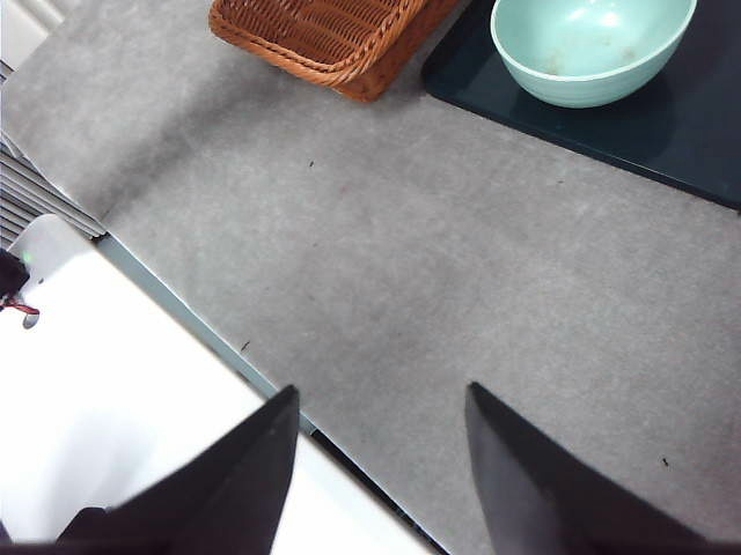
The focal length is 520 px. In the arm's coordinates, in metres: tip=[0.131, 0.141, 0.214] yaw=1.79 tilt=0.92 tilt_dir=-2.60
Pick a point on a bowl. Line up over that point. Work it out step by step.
Bowl: pixel (591, 47)
Spot straight below the gripper: (514, 486)
Gap right in the picture ≈ 0.089 m
Gap up in the picture ≈ 0.292 m
Picture right, in the arm's axes = (cos(yaw), sin(yaw)) = (cos(1.79), sin(1.79)) = (-0.217, 0.976)
Picture up, in the arm's axes = (-sin(yaw), cos(yaw)) = (-0.976, -0.217)
Move = gap right · picture right + gap up · picture up = 0.089 · (-0.217, 0.976) + 0.292 · (-0.976, -0.217) = (-0.304, 0.024) m
Target = tip + move = (0.131, 0.141) + (-0.304, 0.024) = (-0.173, 0.165) m
Length of the move = √((-0.304)² + 0.024²) = 0.305 m
Lined up to begin with (within 0.02 m)? 0.305 ≥ 0.02, so no
